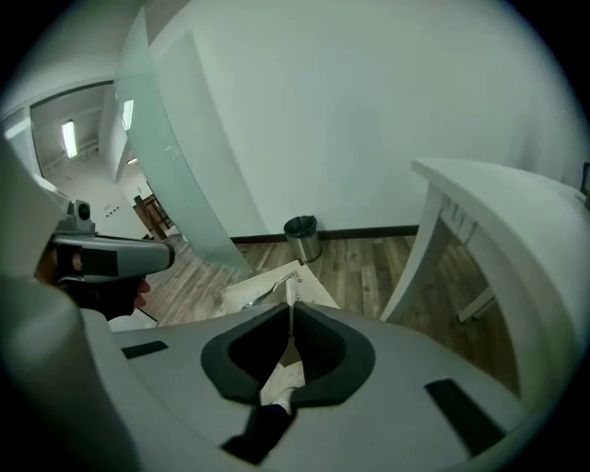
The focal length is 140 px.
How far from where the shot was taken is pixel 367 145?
2.284ft

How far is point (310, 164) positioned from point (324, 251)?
0.68 m

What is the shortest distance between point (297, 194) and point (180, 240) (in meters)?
2.60

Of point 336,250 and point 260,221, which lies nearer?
point 336,250

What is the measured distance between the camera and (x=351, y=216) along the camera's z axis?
3.376 ft

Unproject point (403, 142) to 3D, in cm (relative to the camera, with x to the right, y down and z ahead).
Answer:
(65.0, -53.5, 61.0)

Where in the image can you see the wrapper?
(277, 285)

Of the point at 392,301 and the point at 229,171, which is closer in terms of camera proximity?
the point at 392,301

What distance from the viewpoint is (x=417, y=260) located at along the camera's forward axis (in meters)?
0.25

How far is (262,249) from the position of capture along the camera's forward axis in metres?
1.37

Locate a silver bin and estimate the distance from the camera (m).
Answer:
(302, 237), 0.940 m

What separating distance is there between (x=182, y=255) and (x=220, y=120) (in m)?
1.91

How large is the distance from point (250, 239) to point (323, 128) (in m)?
1.22

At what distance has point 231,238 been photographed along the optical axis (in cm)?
155.5

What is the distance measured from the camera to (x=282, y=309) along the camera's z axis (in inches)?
3.75

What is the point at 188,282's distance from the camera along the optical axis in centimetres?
124.5

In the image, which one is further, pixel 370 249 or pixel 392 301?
pixel 370 249

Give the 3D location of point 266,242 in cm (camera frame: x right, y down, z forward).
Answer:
(-28.0, 10.8, 143.5)

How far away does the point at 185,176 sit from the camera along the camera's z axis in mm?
731
